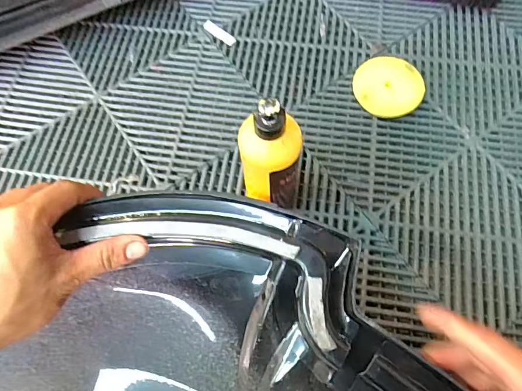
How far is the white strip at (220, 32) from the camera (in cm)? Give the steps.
Edges: (204, 22), (234, 44)
Actual size ≈ 6.1 cm
Apparent size = √((234 - 204)² + (44 - 22)²) = 37 px
Focal length ≈ 390 px
Depth = focal length × actual size / apparent size = 390 × 6.1 / 37 = 64.3 cm
